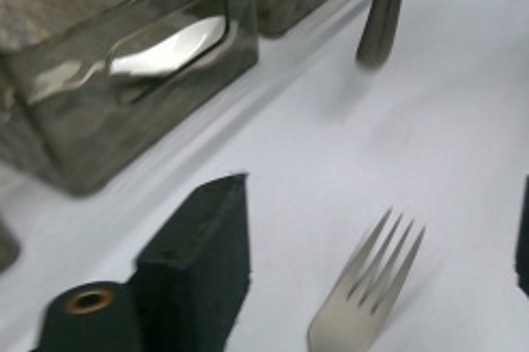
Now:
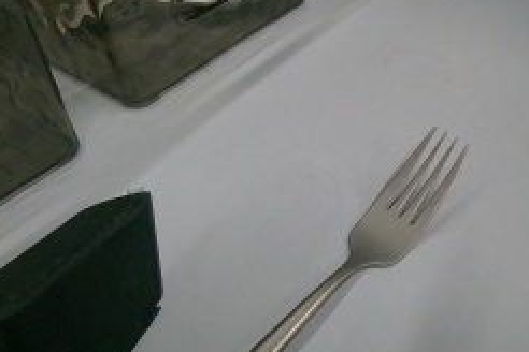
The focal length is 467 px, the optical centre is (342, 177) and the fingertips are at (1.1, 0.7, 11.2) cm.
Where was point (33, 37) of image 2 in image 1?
out of view
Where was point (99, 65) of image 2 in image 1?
[38, 158]
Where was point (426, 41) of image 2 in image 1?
[385, 98]
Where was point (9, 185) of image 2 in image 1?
out of view
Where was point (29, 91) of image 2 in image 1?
out of view
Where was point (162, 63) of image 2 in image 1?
[107, 146]
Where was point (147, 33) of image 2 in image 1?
[86, 121]
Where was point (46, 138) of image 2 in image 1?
out of view
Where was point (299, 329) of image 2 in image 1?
out of view
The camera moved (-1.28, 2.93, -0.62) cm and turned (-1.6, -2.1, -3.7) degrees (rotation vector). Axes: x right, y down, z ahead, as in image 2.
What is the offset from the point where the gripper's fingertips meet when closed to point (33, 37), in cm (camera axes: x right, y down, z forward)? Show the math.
In image 1: out of view, so can't triangulate
Depth ≈ 16.4 cm
Right of the camera ≈ -11.0 cm
Down from the camera ≈ -5.0 cm
Offset = (right, down, depth) − fingertips = (-11.0, -5.0, 16.4) − (1.1, 0.7, 11.2) = (-12.1, -5.7, 5.2) cm
Between the fingers? no
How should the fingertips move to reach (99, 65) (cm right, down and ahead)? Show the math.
In image 1: (38, 158)
Lens distortion: small
Corrected for the turn = (38, 158) rotated by (1.6, 2.1, 3.7) degrees = (63, 127)
Parallax in y = 127 − 65 = 62 px
Pixels from centre = 127 − 177 = -50 px
Depth = (focal length × move down − pixels from centre × move ahead) ÷ parallax = (467 × 2.93 − (-50) × (-0.62)) ÷ 62 = (1368.31 − 31) ÷ 62 = 1337.31 ÷ 62 = 21.6 cm
Right of the camera = (x − centre x) × depth ÷ focal length = (99 − 342) × 21.6 ÷ 467 = -11.2 cm
Down from the camera = (y − centre y) × depth ÷ focal length = (65 − 177) × 21.6 ÷ 467 = -5.2 cm
Offset = (right, down, depth) − fingertips = (-11.2, -5.2, 21.6) − (1.1, 0.7, 11.2) = (-12.3, -5.9, 10.4) cm
Between the fingers? no
